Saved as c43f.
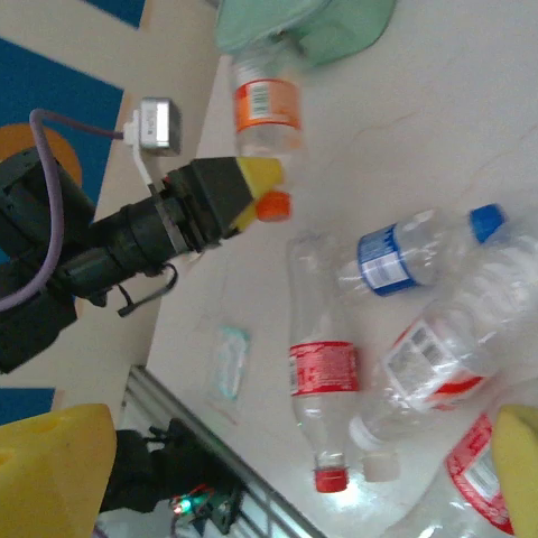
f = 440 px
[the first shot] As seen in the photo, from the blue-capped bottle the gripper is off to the left.
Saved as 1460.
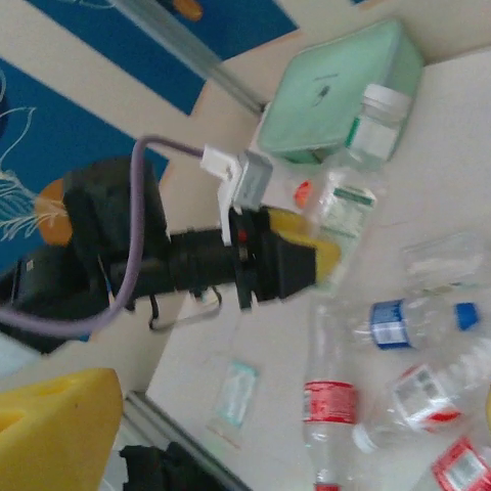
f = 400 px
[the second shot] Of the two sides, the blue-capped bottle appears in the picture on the right.
